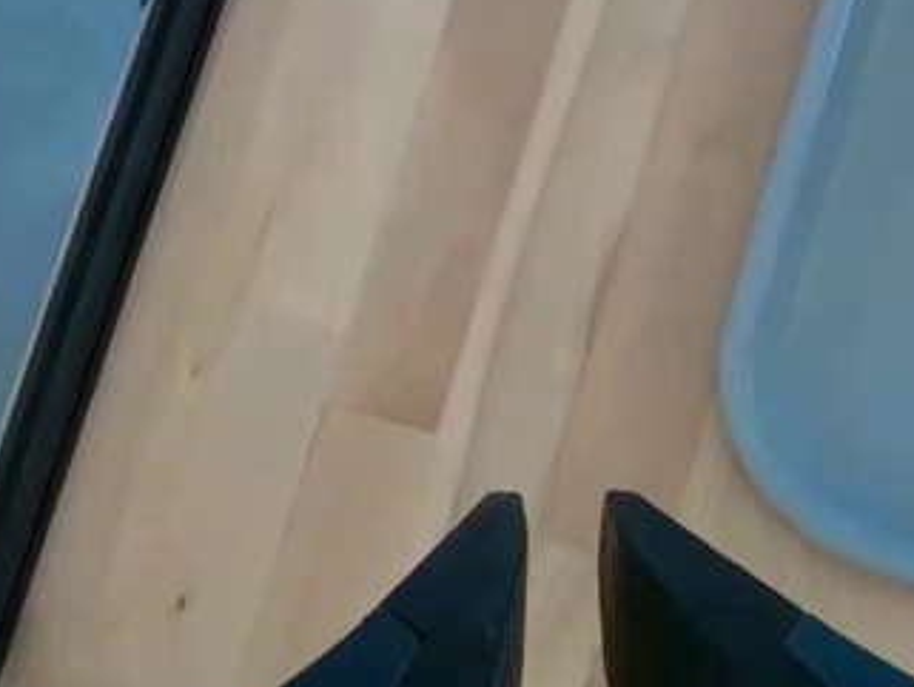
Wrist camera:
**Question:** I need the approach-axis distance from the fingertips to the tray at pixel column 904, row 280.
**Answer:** 21.7 cm

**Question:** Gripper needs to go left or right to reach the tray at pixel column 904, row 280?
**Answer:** Right

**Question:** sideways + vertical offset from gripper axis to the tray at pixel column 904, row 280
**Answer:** 14.2 cm right; 2.6 cm down

